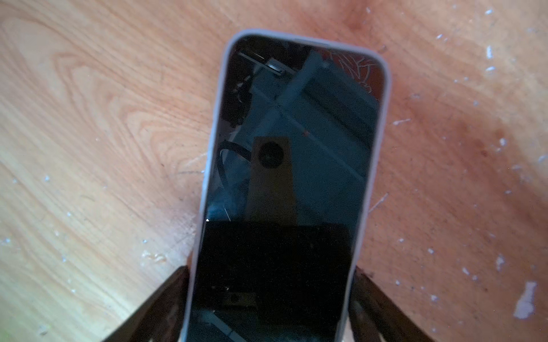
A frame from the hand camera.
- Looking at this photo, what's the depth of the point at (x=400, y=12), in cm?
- Around 9.3 centimetres
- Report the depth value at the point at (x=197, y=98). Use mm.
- Around 94 millimetres
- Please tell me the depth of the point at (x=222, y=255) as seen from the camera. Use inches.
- Around 3.4 inches
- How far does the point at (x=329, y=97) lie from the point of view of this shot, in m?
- Around 0.087 metres
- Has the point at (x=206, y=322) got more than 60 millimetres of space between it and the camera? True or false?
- True
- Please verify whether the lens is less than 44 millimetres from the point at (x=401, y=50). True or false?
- False
